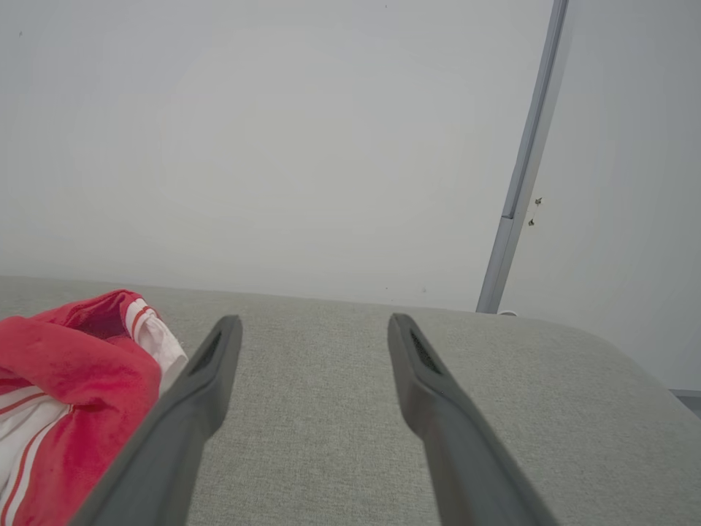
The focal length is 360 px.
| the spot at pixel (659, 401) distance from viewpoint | 38 centimetres |
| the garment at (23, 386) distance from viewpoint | 21 centimetres |
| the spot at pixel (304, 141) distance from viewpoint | 56 centimetres |
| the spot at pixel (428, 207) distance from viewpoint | 62 centimetres |
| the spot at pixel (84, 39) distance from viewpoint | 48 centimetres |
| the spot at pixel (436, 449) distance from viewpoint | 7 centimetres |
